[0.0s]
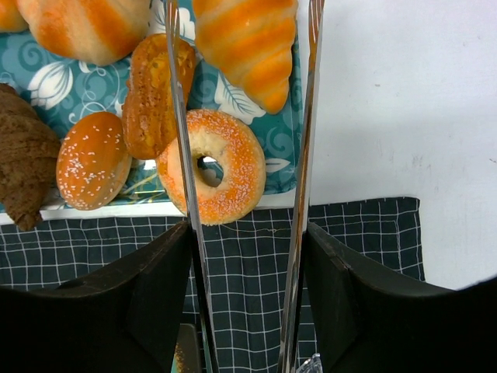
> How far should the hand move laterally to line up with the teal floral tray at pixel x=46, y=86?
7.2 inches to the left.
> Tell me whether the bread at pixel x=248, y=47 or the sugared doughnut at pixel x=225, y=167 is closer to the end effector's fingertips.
The sugared doughnut.
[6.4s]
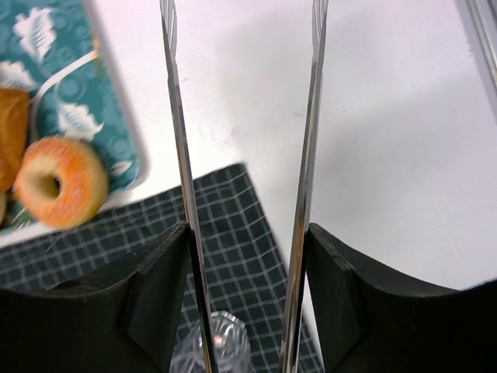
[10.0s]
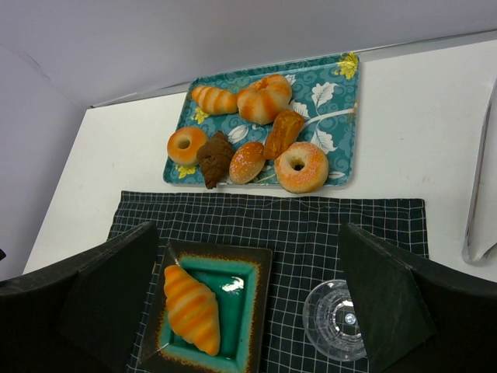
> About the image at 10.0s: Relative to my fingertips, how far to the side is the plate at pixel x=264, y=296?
1.0 inches to the right.
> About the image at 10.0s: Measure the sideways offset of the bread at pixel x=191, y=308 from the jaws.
3.2 inches to the left.
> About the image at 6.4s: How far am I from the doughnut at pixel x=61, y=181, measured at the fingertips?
About 8.6 inches.
